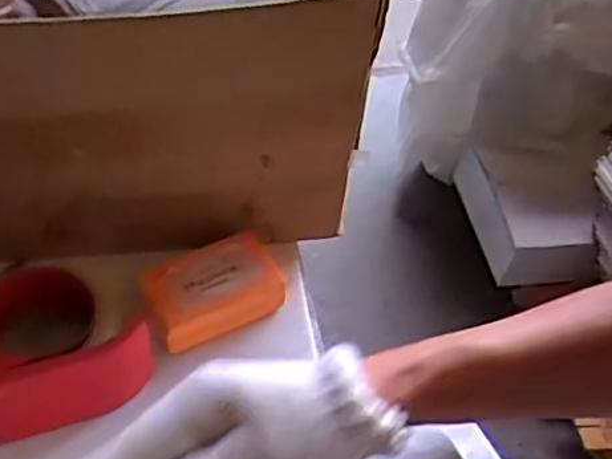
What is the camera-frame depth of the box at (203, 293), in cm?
51.5
